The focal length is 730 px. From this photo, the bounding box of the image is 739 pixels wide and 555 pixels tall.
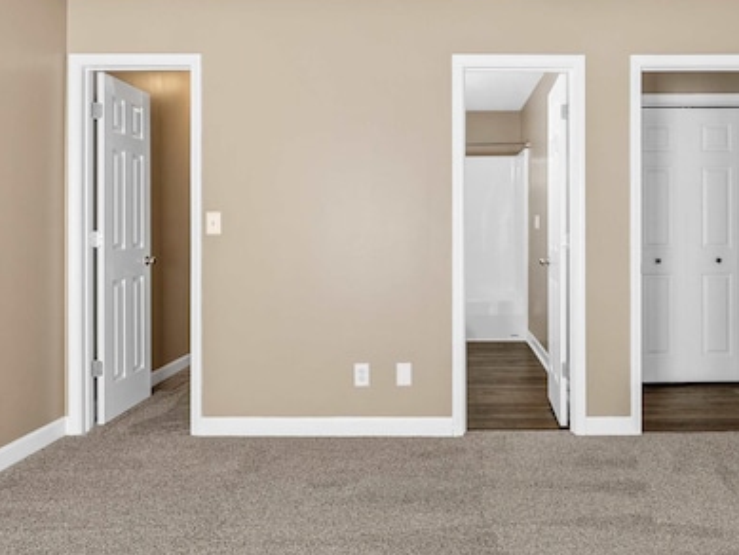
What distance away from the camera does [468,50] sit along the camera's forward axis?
3.89m

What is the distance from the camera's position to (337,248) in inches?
158

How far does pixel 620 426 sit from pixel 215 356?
224 centimetres

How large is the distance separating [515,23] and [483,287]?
3694 millimetres

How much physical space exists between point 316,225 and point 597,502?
1981mm

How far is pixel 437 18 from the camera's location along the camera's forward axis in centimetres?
389

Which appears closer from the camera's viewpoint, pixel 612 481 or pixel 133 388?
pixel 612 481

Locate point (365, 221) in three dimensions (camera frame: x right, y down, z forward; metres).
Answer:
(-0.02, -0.31, 3.99)

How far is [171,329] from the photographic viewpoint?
18.4 feet

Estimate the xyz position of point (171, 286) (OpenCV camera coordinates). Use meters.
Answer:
(-1.50, 0.06, 5.60)

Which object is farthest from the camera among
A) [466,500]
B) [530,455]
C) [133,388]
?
[133,388]

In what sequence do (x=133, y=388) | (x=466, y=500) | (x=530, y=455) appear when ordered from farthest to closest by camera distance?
(x=133, y=388) > (x=530, y=455) > (x=466, y=500)

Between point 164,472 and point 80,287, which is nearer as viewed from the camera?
point 164,472

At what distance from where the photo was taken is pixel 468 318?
23.7 ft

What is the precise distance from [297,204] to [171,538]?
187 cm

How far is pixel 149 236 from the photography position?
495cm

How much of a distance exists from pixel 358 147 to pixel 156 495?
6.53ft

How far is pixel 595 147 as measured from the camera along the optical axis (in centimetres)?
391

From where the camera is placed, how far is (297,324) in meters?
4.04

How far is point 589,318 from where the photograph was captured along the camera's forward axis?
13.1 feet

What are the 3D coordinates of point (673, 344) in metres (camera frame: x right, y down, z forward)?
(2.20, 0.48, 5.26)

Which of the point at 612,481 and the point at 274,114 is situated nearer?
the point at 612,481

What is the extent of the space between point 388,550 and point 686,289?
11.6 ft
